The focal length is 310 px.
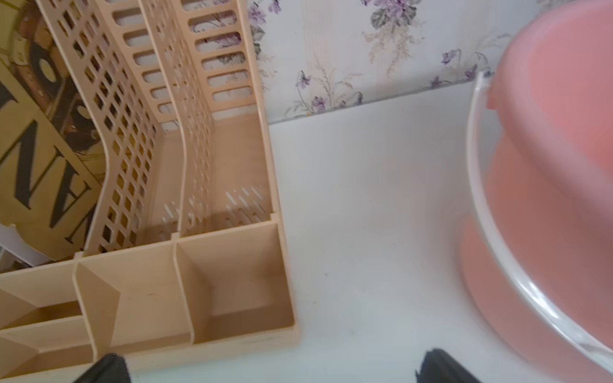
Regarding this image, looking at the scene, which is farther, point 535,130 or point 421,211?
point 421,211

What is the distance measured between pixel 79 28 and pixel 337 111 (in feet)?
1.05

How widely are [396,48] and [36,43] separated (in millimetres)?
419

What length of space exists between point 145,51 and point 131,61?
0.070 ft

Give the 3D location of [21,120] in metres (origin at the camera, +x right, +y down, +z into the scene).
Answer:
(-0.218, -0.051, 0.212)

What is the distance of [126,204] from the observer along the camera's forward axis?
1.035ft

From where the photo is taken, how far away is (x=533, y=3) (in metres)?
0.45

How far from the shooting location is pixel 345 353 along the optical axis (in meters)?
0.26

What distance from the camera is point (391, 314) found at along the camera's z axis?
281 mm

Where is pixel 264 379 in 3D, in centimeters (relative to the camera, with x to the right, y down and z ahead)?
(-3.6, 14.7, 25.3)

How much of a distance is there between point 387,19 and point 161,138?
1.147 feet

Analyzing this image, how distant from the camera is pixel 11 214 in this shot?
0.652 feet

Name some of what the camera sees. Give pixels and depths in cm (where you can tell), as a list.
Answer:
- pink bucket (609, 158): 27.5 cm
- beige file organizer (174, 291)

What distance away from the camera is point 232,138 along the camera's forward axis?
0.43m

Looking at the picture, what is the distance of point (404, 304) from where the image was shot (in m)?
0.28

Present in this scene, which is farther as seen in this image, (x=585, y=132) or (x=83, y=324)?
(x=585, y=132)

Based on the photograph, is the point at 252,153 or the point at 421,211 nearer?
the point at 421,211

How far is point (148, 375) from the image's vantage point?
25.6cm
